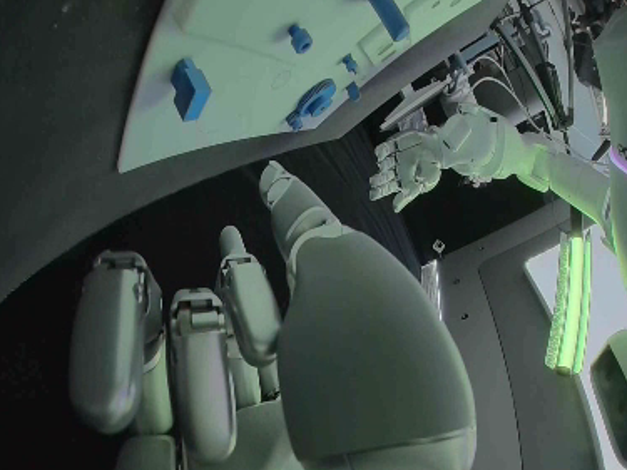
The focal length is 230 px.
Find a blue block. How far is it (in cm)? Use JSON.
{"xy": [193, 91], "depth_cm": 10.2}
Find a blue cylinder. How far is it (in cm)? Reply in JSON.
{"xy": [395, 32], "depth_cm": 11.9}
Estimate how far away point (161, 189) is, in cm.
23.4
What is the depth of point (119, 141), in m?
0.124
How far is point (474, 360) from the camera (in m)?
1.517
